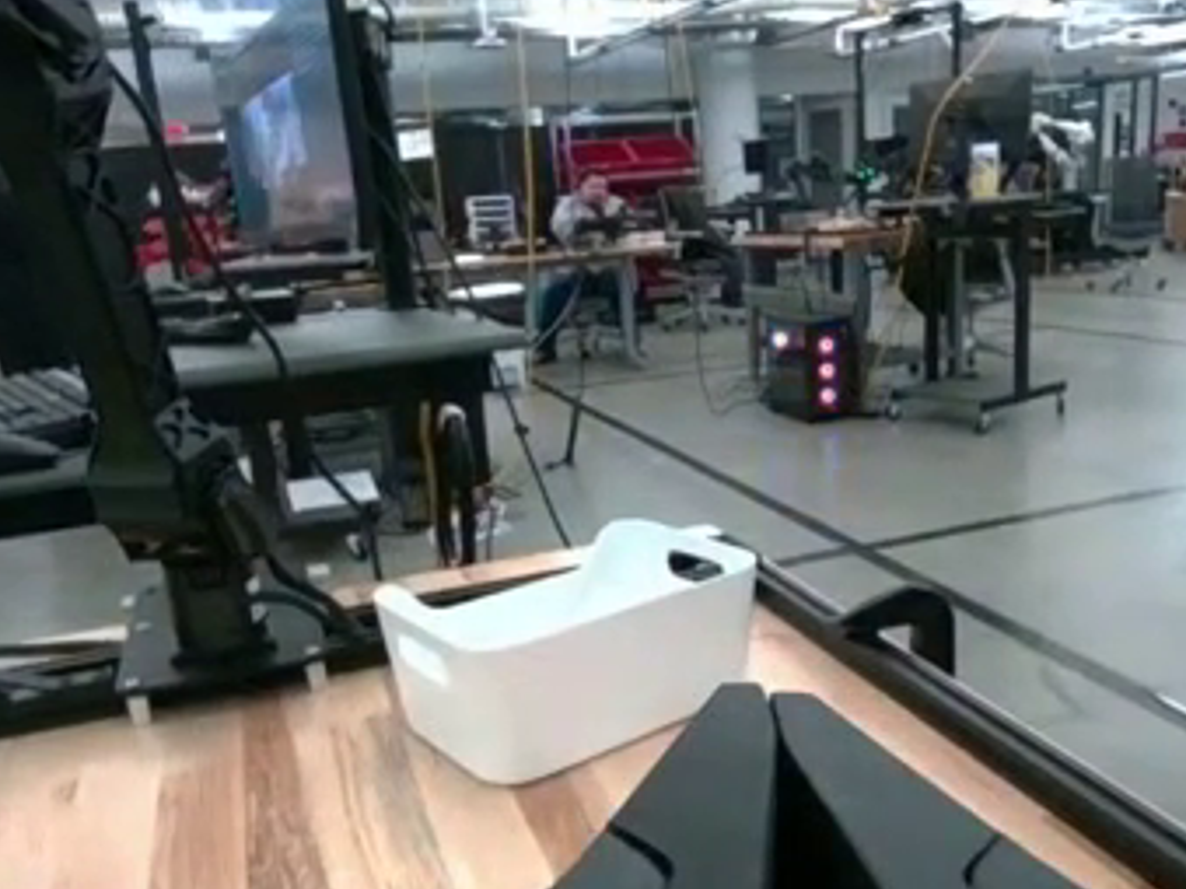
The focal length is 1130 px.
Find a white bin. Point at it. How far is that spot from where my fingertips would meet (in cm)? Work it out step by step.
Where the fingertips would meet: pixel (777, 741), depth ≈ 10.9 cm
White bin: pixel (544, 673), depth ≈ 57.2 cm
Forward = object depth - fingertip depth = 57.2 - 10.9 = 46.3 cm
Right of the fingertips ≈ -7.3 cm
Down from the fingertips ≈ 4.5 cm
Distance = √(forward² + right² + down²) = √(46.3² + (-7.3)² + 4.5²) = 47.1 cm
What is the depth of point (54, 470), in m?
1.112
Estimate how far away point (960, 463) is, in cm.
441.5
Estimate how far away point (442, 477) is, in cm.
170.0
